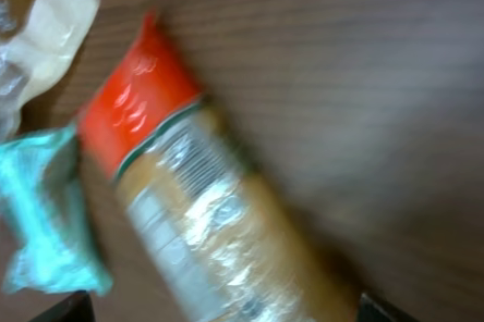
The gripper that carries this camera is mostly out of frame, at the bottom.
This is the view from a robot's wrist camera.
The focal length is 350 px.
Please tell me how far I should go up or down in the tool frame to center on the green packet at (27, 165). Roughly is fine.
Down by 2 cm.
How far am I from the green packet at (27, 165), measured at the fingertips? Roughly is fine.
21 cm.
